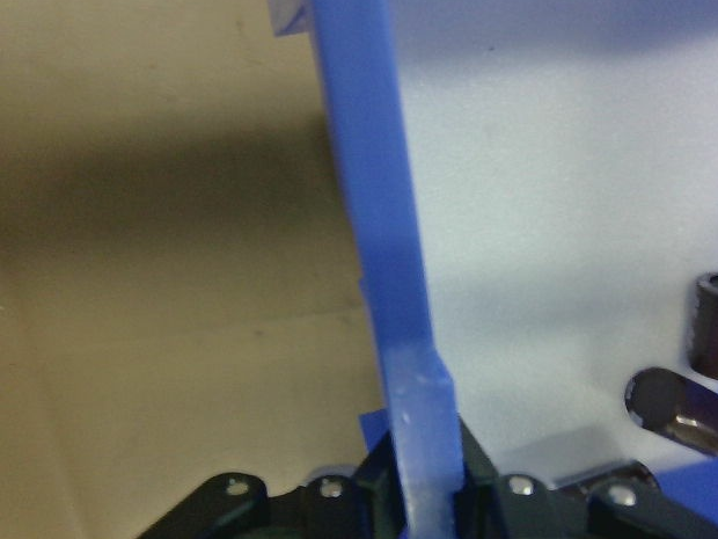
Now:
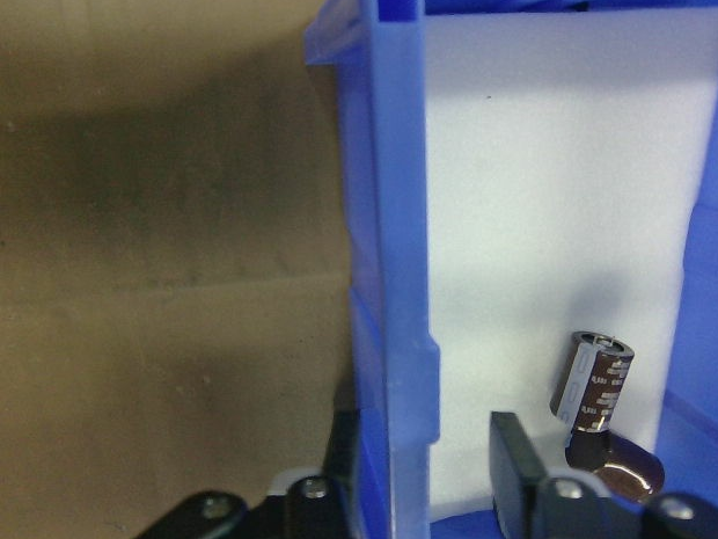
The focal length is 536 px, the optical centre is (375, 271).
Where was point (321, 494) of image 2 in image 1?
on the gripper
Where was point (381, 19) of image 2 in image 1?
moved
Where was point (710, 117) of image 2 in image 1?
out of view
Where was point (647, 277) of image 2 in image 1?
out of view
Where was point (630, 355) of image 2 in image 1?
out of view
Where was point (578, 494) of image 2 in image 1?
on the gripper
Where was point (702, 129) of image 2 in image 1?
out of view
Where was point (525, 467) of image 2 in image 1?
on the gripper
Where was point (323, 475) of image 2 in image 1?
on the gripper
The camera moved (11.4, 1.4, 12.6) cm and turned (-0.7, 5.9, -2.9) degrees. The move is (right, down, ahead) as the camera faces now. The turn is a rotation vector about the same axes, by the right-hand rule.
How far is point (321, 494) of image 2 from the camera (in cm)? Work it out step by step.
Match in image 1: it moves with the camera, so can't triangulate
Depth by eye ~ 10.9 cm
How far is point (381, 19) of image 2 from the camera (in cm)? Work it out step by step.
Match in image 1: it moved, so can't triangulate
Depth by eye ~ 10.7 cm
